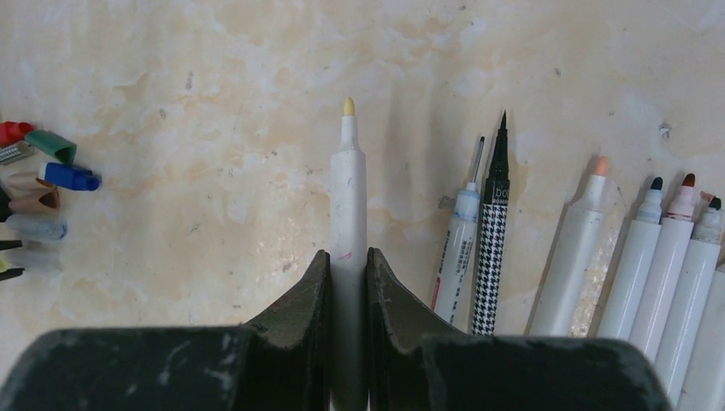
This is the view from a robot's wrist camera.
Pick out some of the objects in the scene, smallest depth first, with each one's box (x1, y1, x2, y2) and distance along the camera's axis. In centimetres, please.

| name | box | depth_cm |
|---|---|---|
| white fineliner pen | [655, 197, 722, 404] | 13.2 |
| white fineliner pen | [628, 174, 695, 362] | 13.2 |
| white fineliner pen | [597, 177, 663, 341] | 13.8 |
| black patterned eyeliner pen | [471, 111, 510, 336] | 14.8 |
| blue marker cap | [38, 163, 101, 191] | 22.0 |
| green marker cap | [25, 130, 77, 164] | 22.8 |
| red marker cap | [0, 122, 34, 147] | 23.6 |

